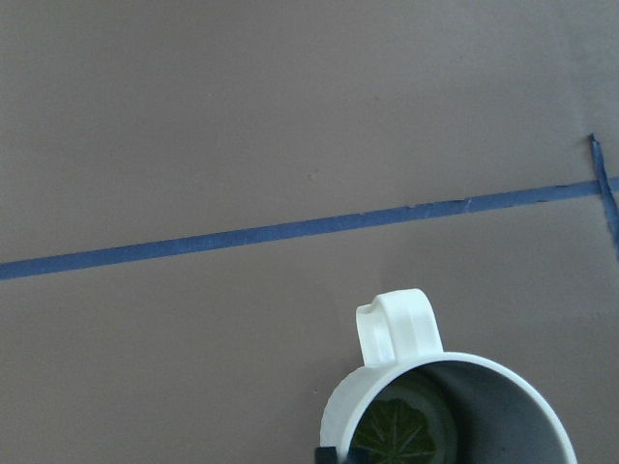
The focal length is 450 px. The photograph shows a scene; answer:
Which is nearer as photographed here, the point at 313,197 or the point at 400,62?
the point at 313,197

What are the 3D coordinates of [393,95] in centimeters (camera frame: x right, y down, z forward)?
(5.7, -9.4, 30.4)

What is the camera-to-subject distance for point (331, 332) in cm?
27.0

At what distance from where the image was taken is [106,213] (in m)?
0.275

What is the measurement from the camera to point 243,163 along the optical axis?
0.288 metres

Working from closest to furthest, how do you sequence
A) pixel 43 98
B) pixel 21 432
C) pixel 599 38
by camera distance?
pixel 21 432 < pixel 43 98 < pixel 599 38

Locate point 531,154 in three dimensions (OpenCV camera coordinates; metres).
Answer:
(0.149, -0.054, 0.302)

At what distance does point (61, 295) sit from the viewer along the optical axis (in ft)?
0.865

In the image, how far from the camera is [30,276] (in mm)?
265

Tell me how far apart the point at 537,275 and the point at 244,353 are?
0.190m

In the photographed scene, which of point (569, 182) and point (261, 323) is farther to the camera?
point (569, 182)

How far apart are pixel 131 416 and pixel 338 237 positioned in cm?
15.9

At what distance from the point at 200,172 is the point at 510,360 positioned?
0.224m

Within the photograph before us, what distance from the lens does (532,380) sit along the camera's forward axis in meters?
0.273

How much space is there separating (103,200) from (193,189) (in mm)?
55

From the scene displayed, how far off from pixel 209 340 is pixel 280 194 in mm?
99

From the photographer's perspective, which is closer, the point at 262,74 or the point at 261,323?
the point at 261,323

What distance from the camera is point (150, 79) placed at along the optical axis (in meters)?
0.295

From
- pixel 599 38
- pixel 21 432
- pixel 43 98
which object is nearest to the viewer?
pixel 21 432

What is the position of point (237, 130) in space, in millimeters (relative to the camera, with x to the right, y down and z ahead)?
(-47, -67, 292)

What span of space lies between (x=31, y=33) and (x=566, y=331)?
1.298ft

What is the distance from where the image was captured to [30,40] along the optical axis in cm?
29.4

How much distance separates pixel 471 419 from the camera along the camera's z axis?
9.07 inches
